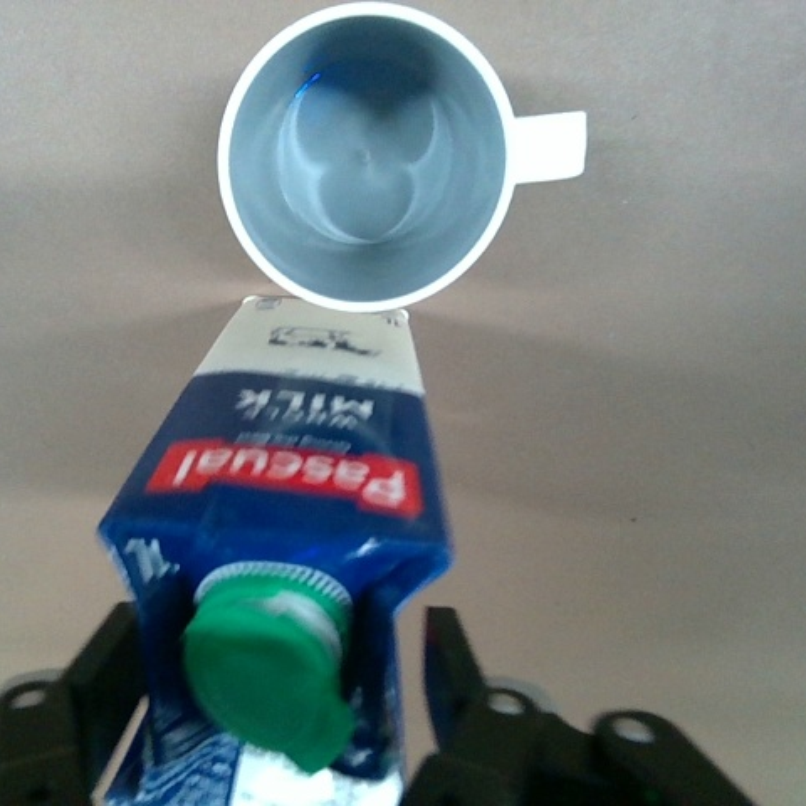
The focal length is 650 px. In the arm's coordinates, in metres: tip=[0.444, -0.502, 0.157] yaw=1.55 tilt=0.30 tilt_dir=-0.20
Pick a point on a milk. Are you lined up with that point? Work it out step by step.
Milk: at (287, 502)
Where the gripper would land: (285, 656)
Error right in the picture ≈ 0.004 m
Error up in the picture ≈ 0.052 m
Picture right, in the arm's axes = (cos(yaw), sin(yaw)) = (cos(1.55), sin(1.55)) = (0.021, 1.000)
Picture up, in the arm's axes = (-sin(yaw), cos(yaw)) = (-1.000, 0.021)
Move = error right · picture right + error up · picture up = 0.004 · (0.021, 1.000) + 0.052 · (-1.000, 0.021) = (-0.052, 0.005) m
Target = tip + move = (0.444, -0.502) + (-0.052, 0.005) = (0.392, -0.497) m
Distance to move = √((-0.052)² + 0.005²) = 0.052 m
Lined up (within 0.02 m)? 0.052 ≥ 0.02, so no
